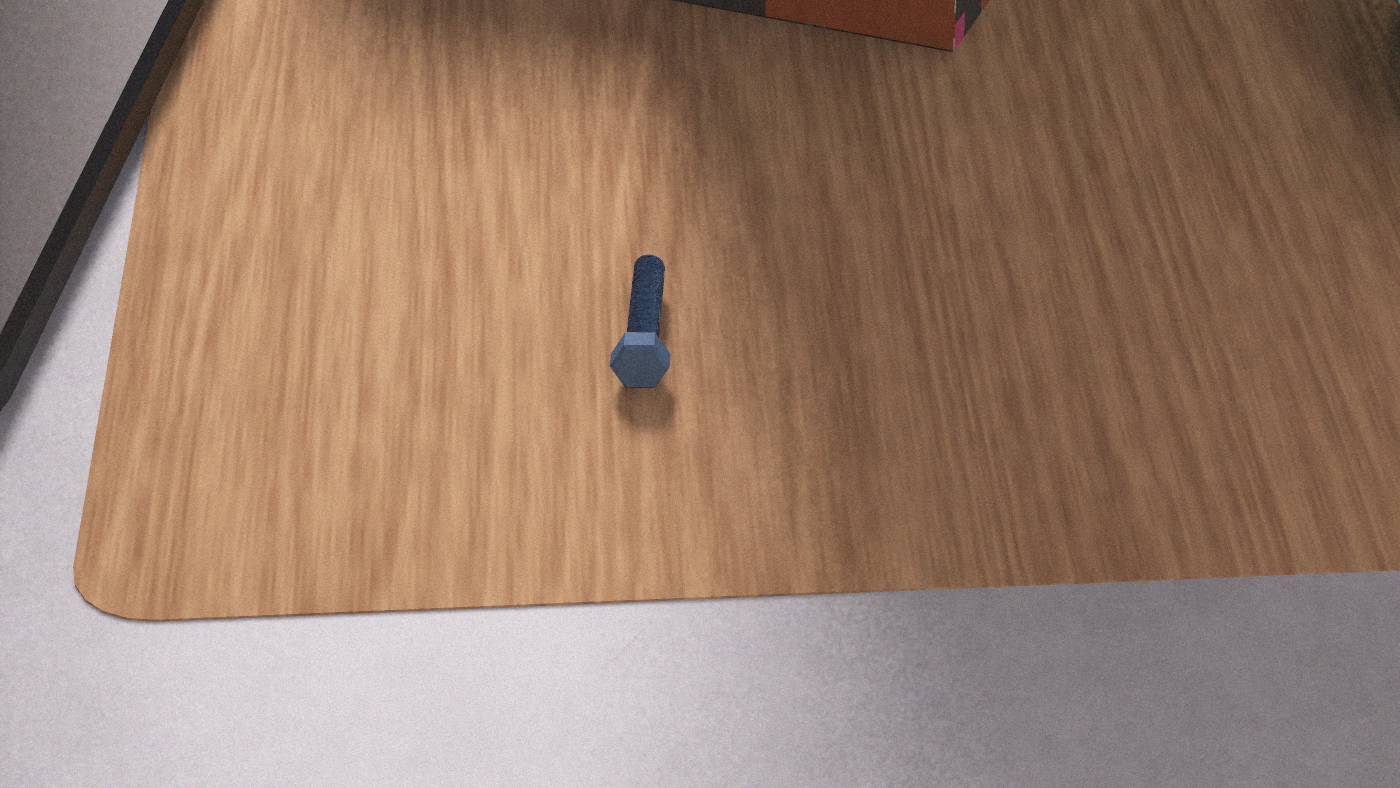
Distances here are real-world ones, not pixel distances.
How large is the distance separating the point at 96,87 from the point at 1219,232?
0.614 feet

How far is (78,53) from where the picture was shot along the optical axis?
0.57 meters

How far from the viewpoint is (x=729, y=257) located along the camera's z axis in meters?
0.53

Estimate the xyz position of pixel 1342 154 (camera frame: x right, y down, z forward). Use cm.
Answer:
(10.7, -4.0, 55.4)

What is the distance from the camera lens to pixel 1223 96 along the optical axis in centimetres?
57.0

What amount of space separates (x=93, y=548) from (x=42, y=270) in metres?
0.06

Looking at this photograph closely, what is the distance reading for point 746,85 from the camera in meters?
0.58

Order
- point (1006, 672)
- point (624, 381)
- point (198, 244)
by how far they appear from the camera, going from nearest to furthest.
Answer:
point (1006, 672), point (624, 381), point (198, 244)

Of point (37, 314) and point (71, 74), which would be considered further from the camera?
point (71, 74)

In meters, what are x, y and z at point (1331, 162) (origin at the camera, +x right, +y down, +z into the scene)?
(0.104, -0.038, 0.552)

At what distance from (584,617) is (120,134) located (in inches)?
5.59

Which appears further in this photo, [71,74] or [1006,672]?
[71,74]

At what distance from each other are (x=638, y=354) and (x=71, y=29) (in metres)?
0.14

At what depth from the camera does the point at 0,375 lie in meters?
0.49

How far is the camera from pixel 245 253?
21.02 inches

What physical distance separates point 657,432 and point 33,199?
4.41 inches

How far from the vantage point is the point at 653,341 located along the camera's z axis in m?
0.50

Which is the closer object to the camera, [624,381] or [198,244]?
[624,381]

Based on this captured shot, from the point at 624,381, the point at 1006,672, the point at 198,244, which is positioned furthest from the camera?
the point at 198,244

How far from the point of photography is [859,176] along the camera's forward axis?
1.806 ft

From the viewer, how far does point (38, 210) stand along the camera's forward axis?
1.727 feet

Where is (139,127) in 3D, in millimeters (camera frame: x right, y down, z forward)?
(-94, -45, 561)

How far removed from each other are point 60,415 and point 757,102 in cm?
13.8
